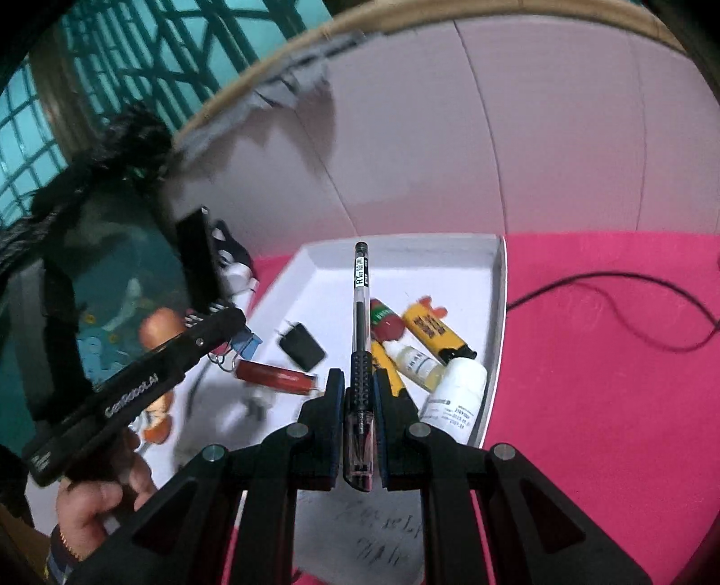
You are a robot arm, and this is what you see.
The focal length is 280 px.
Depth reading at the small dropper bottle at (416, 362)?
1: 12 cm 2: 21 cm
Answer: 2
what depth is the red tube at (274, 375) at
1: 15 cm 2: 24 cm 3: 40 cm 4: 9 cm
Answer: 2
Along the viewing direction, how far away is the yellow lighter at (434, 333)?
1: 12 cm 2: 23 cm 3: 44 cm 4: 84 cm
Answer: 2
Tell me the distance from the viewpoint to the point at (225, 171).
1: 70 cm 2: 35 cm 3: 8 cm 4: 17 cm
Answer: 2
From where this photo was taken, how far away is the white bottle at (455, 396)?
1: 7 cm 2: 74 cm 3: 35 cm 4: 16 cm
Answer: 4
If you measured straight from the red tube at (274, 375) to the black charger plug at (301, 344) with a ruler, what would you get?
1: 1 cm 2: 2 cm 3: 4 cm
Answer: 3
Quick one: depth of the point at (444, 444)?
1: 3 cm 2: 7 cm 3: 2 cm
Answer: 2
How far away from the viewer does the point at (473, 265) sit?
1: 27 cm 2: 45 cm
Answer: 1
